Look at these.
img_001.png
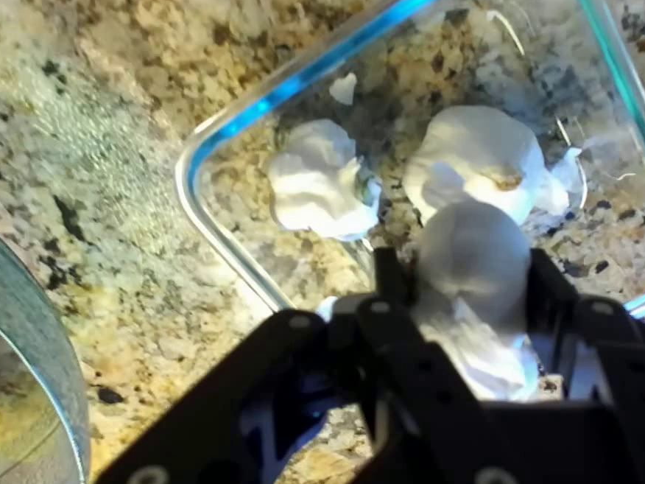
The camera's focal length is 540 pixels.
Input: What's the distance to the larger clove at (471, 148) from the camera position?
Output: 21.0 centimetres
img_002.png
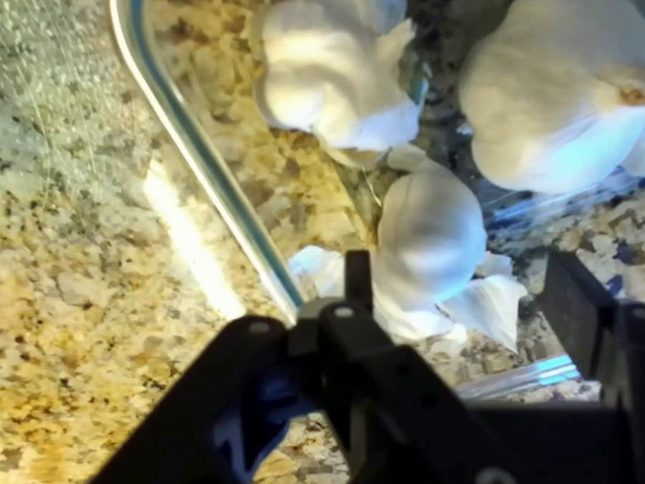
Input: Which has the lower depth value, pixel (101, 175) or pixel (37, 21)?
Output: Pixel (37, 21)
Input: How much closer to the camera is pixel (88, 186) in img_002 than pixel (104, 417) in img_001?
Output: 15.0 centimetres
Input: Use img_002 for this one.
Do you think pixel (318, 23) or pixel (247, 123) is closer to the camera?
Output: Pixel (318, 23)
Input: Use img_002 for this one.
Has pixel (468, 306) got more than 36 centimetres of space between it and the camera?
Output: No
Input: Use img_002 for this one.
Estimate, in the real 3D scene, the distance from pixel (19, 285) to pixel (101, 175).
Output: 7.0 centimetres
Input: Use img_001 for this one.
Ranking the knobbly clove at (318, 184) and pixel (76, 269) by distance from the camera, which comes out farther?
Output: Pixel (76, 269)
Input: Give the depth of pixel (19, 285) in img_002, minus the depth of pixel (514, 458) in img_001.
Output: 17.0 centimetres
